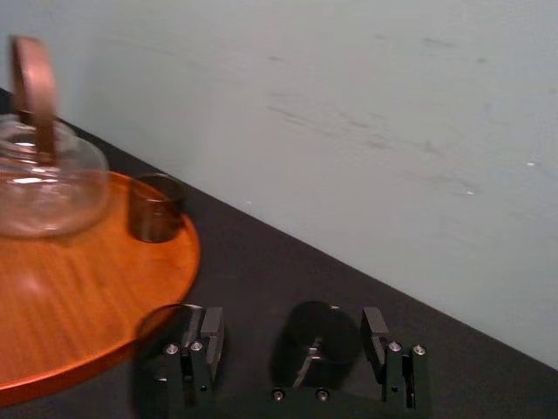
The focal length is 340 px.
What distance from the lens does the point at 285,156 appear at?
1.577 feet

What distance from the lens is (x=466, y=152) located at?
38.8 centimetres

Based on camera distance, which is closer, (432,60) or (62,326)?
(62,326)

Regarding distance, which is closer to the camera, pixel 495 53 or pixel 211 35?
pixel 495 53

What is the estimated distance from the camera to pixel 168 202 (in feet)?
1.25

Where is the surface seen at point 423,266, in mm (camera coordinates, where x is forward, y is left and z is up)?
(450, -187, -68)

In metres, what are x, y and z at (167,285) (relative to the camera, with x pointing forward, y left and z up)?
(0.350, 0.116, -0.072)

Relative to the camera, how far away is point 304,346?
25.8 cm

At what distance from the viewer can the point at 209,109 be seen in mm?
508

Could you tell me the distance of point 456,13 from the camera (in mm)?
347

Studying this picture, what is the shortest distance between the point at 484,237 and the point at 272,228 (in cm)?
27.5

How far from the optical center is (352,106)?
0.42 metres

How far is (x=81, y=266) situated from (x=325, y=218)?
0.996 ft

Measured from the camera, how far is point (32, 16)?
0.60 m

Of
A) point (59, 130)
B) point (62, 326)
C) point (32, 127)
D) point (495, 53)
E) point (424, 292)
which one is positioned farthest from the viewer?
point (424, 292)

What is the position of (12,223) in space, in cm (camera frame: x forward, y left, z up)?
(32.9, 26.0, -0.8)

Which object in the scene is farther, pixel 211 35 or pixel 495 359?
pixel 211 35

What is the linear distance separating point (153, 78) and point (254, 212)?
0.26 m

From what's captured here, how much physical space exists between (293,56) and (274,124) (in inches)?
3.53

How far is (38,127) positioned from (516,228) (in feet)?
1.65

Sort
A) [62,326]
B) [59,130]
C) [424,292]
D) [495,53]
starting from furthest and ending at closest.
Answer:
[424,292] → [59,130] → [495,53] → [62,326]

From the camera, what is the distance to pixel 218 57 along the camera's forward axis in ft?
1.56

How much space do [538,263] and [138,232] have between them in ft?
1.52
